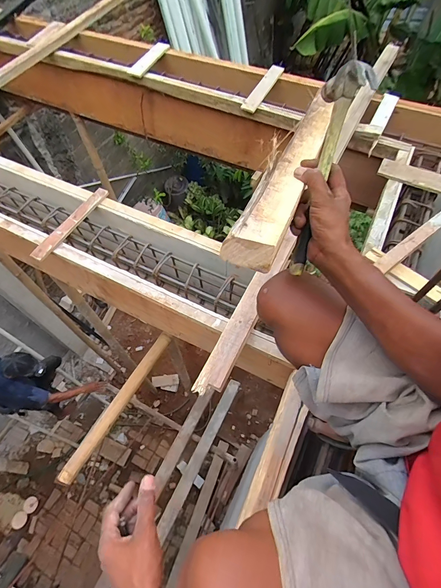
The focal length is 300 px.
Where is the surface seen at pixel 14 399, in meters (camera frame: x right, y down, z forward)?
(-1.464, 0.748, 2.164)

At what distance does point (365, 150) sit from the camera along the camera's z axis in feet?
4.27

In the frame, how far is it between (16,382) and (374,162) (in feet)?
8.25

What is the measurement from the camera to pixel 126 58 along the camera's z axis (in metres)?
1.55

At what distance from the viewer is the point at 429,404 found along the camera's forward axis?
0.40 metres

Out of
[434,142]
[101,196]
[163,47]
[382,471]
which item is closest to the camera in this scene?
[382,471]

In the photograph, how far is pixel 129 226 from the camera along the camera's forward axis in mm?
1072

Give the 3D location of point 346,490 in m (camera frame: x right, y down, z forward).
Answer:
(0.171, 0.267, 0.413)

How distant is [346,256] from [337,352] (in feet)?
0.49

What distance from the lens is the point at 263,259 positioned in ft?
1.03

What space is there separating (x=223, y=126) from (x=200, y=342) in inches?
41.73

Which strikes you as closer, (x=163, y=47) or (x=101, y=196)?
(x=101, y=196)

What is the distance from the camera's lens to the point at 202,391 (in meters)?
0.72

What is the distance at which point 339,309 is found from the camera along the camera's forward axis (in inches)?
18.82

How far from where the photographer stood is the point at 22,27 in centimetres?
166.8

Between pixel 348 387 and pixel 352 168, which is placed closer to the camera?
pixel 348 387

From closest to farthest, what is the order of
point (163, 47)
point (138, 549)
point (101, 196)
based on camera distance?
1. point (138, 549)
2. point (101, 196)
3. point (163, 47)

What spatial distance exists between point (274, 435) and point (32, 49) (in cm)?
204.0

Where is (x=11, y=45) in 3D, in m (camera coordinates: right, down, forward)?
(-1.083, -1.289, 1.576)

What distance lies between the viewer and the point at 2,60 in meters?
1.75

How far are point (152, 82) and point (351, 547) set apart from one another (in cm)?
173.1

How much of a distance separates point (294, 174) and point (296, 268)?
0.435ft

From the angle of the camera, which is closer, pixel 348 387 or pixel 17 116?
pixel 348 387
